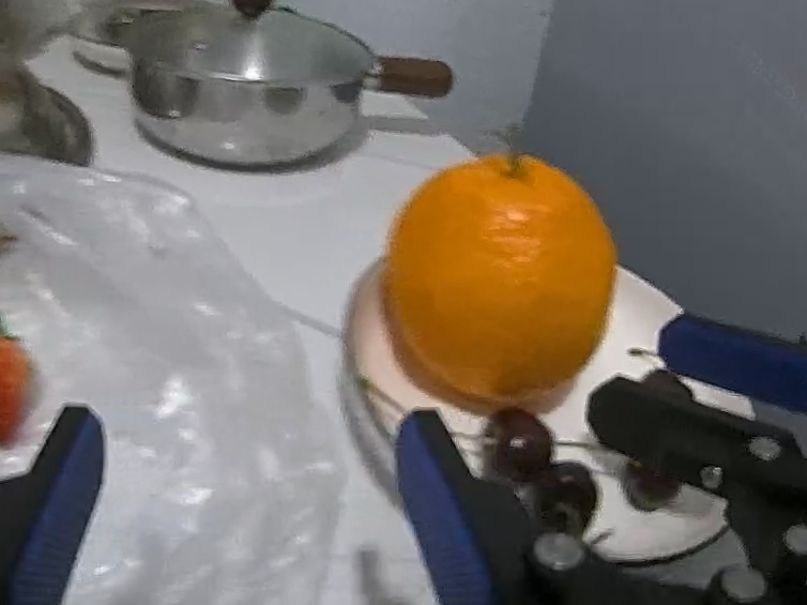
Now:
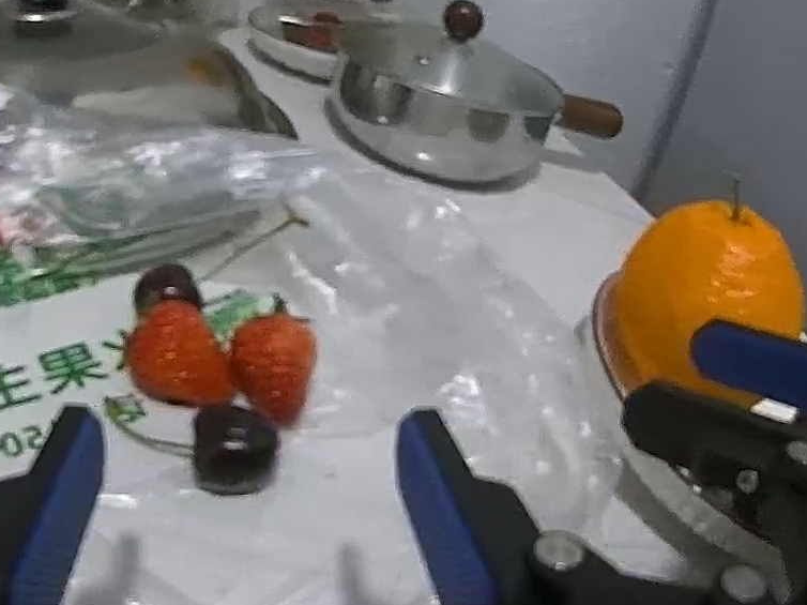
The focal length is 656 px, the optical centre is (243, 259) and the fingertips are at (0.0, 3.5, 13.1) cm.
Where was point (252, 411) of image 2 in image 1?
out of view
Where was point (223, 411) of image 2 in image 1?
out of view
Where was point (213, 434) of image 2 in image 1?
out of view
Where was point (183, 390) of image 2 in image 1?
out of view
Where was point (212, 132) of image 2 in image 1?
out of view
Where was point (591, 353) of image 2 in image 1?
[330, 344]
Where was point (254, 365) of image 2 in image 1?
out of view
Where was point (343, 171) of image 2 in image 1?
[58, 182]
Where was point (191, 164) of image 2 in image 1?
out of view
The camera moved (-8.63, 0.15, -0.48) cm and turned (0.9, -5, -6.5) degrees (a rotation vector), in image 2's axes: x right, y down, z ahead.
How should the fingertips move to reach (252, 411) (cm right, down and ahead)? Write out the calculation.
Same point in image 1: out of view, so can't triangulate
Depth ≈ 20.3 cm
Right of the camera = (x - centre x) · depth / focal length = (252 - 243) · 20.3 / 656 = 0.3 cm
Down from the camera = (y - centre y) · depth / focal length = (411 - 259) · 20.3 / 656 = 4.7 cm
Offset = (right, down, depth) - fingertips = (0.3, 4.7, 20.3) - (0.0, 3.5, 13.1) = (0.3, 1.2, 7.2) cm
Is that point where the fingertips would close? no
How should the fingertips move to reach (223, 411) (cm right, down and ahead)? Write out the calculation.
Same point in image 1: out of view, so can't triangulate
Depth ≈ 20.0 cm
Right of the camera = (x - centre x) · depth / focal length = (223 - 243) · 20.0 / 656 = -0.6 cm
Down from the camera = (y - centre y) · depth / focal length = (411 - 259) · 20.0 / 656 = 4.6 cm
Offset = (right, down, depth) - fingertips = (-0.6, 4.6, 20.0) - (0.0, 3.5, 13.1) = (-0.6, 1.1, 6.9) cm
Is that point where the fingertips would close? no
